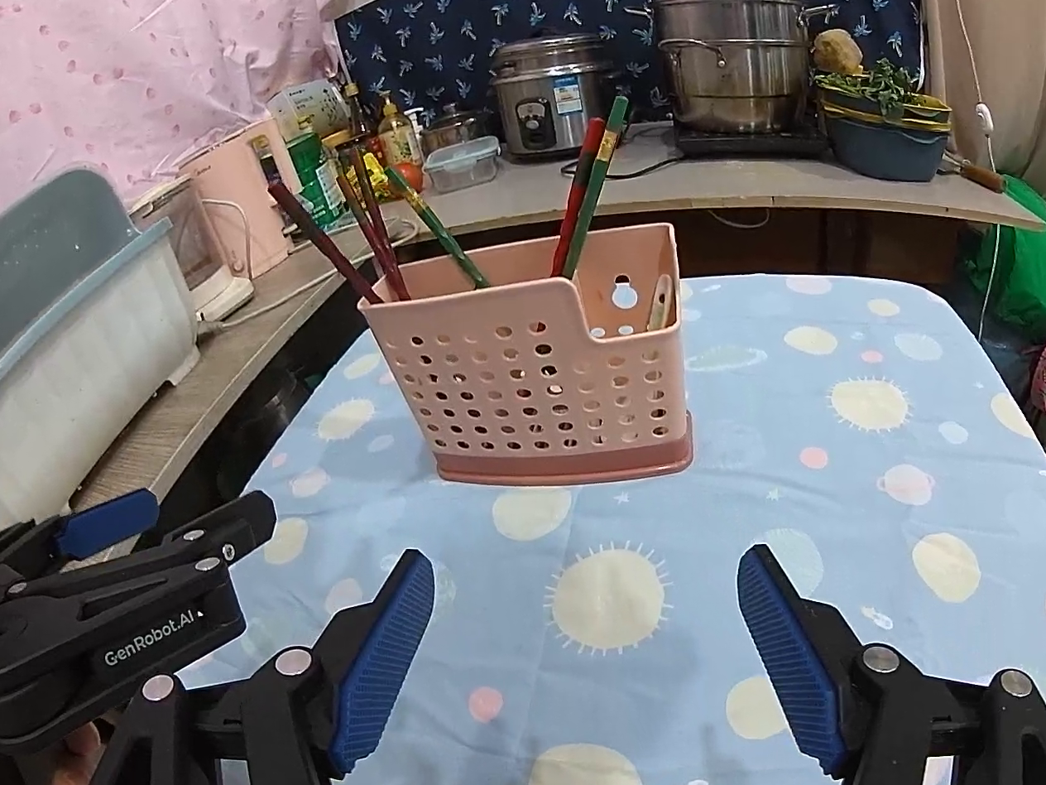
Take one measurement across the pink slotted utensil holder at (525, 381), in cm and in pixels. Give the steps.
Actual size ≈ 15.9 cm
Opposite edges: (512, 243), (544, 485)
Size in the image = √((544 − 512)² + (485 − 243)²) = 244 px
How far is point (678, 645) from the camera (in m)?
0.24
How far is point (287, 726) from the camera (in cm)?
5.5
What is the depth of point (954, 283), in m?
0.79
